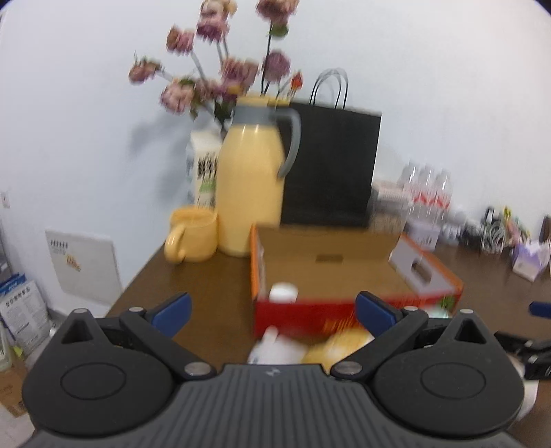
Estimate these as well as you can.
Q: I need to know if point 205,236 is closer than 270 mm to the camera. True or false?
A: false
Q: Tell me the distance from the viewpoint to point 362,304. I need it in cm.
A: 13.2 cm or so.
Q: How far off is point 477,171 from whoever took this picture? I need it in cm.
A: Estimated at 67.9 cm.
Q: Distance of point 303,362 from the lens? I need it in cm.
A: That's 20.9 cm.
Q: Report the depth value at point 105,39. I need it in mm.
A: Approximately 547 mm.
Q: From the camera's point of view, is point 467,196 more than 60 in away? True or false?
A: false
